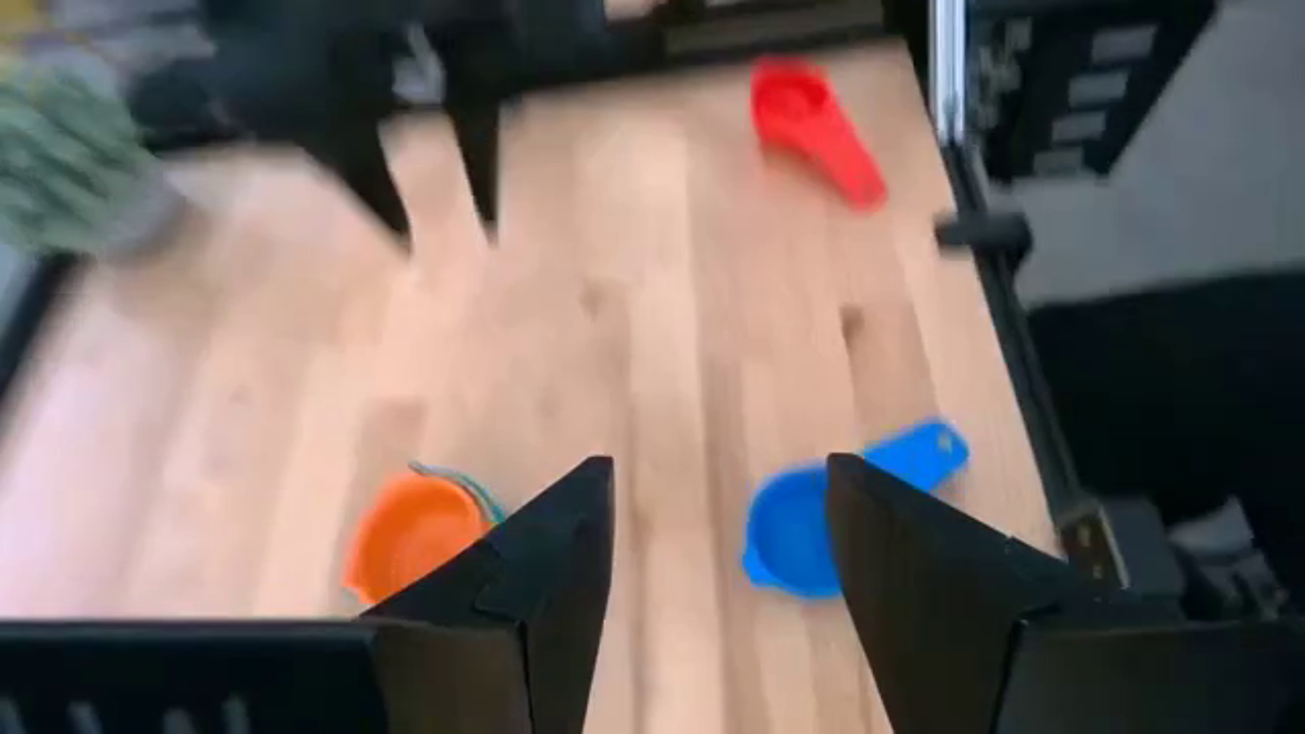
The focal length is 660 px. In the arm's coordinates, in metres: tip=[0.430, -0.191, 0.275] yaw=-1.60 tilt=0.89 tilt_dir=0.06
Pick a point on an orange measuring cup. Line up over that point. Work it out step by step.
Orange measuring cup: pixel (423, 522)
Where the gripper would land: (739, 675)
Gap right in the picture: about -0.166 m
Gap up in the picture: about 0.074 m
Picture right, in the arm's axes = (cos(yaw), sin(yaw)) = (cos(-1.60), sin(-1.60)) = (-0.029, -1.000)
Picture up, in the arm's axes = (-sin(yaw), cos(yaw)) = (1.000, -0.029)
Move = gap right * picture right + gap up * picture up = -0.166 * (-0.029, -1.000) + 0.074 * (1.000, -0.029) = (0.079, 0.164) m
Target = tip + move = (0.430, -0.191) + (0.079, 0.164) = (0.509, -0.027) m
Distance to move = sqrt(0.079^2 + 0.164^2) = 0.182 m
Lined up before moving (within 0.02 m)? 0.182 >= 0.02, so no
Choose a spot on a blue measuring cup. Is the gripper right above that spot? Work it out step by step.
Blue measuring cup: pixel (922, 455)
Where the gripper would land: (739, 675)
Gap right in the picture: about 0.105 m
Gap up in the picture: about 0.102 m
Picture right, in the arm's axes = (cos(yaw), sin(yaw)) = (cos(-1.60), sin(-1.60)) = (-0.029, -1.000)
Picture up, in the arm's axes = (-sin(yaw), cos(yaw)) = (1.000, -0.029)
Move = gap right * picture right + gap up * picture up = 0.105 * (-0.029, -1.000) + 0.102 * (1.000, -0.029) = (0.099, -0.108) m
Target = tip + move = (0.430, -0.191) + (0.099, -0.108) = (0.529, -0.299) m
Distance to move = sqrt(0.099^2 + (-0.108)^2) = 0.147 m
Lined up (within 0.02 m)? 0.147 >= 0.02, so no
